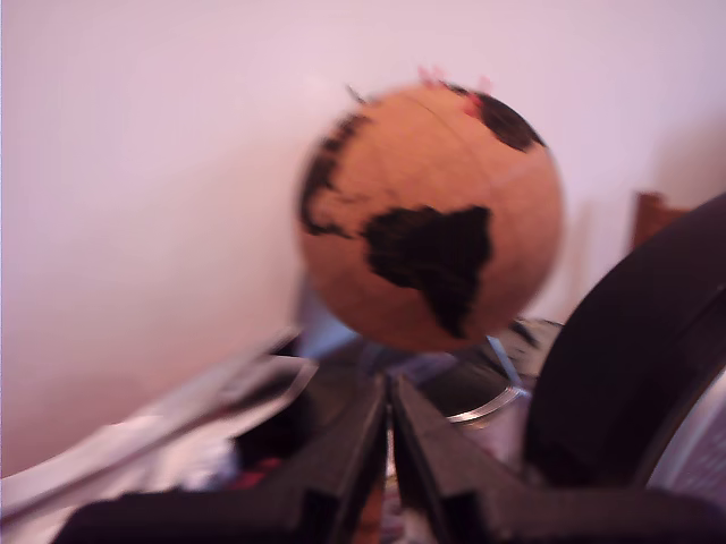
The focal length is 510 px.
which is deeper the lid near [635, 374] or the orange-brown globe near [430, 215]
The orange-brown globe
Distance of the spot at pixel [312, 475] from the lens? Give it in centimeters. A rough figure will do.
8 centimeters
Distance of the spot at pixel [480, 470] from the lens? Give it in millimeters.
83 millimeters
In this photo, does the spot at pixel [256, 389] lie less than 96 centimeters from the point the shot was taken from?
Yes
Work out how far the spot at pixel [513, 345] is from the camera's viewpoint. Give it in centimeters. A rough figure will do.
57 centimeters
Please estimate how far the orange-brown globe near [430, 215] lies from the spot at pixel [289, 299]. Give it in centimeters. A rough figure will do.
26 centimeters
